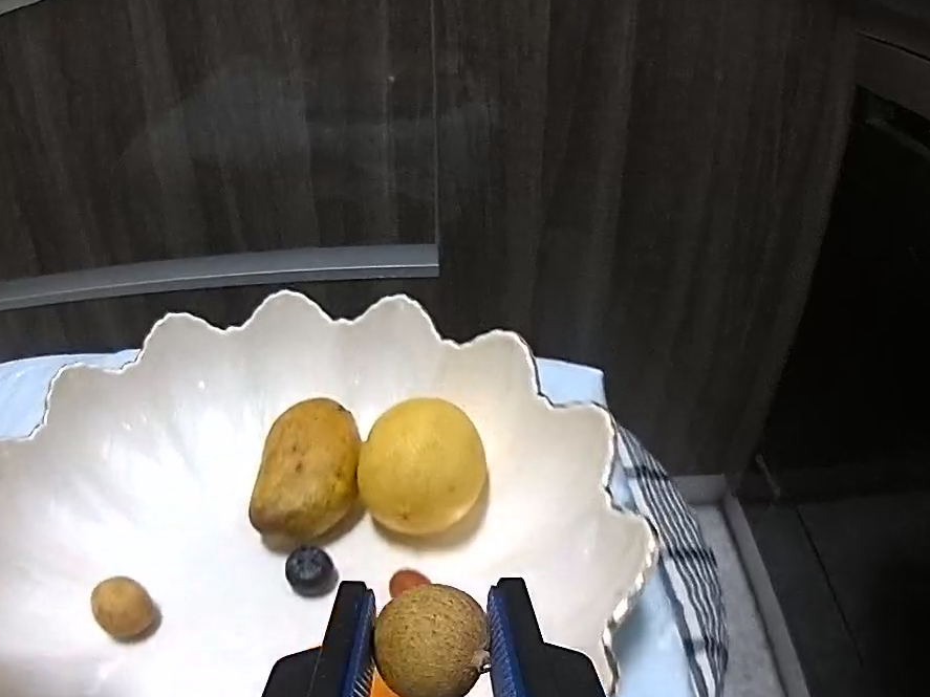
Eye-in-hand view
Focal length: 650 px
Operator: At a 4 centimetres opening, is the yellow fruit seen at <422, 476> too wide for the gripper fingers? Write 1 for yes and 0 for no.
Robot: 1
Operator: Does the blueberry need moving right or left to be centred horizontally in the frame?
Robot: Right.
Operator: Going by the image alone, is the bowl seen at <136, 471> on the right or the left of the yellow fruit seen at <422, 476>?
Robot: Left.
